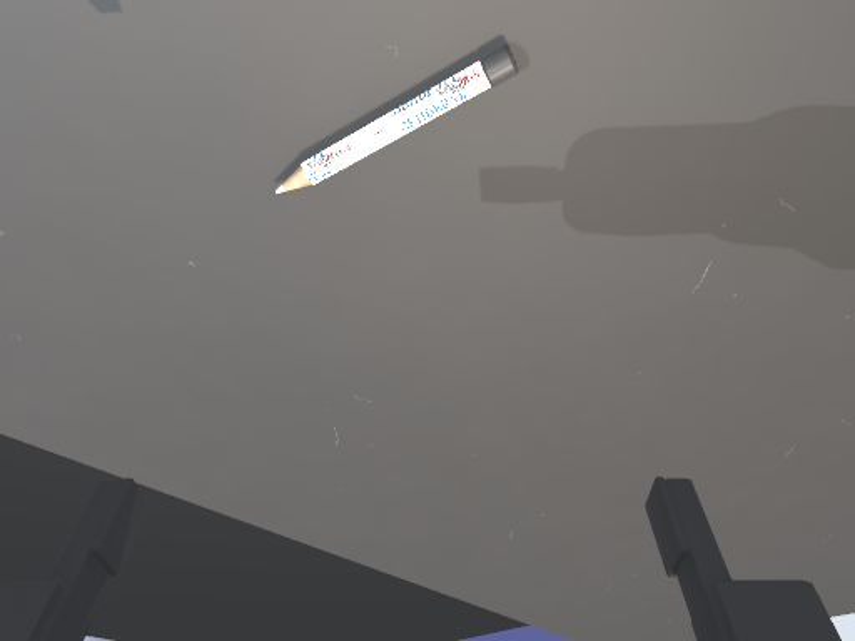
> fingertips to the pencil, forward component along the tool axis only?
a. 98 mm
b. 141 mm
b
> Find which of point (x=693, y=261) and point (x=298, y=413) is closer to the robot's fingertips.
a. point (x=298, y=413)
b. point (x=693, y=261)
b
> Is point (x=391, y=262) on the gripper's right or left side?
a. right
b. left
b
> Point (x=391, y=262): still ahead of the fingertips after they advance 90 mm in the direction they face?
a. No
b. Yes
b
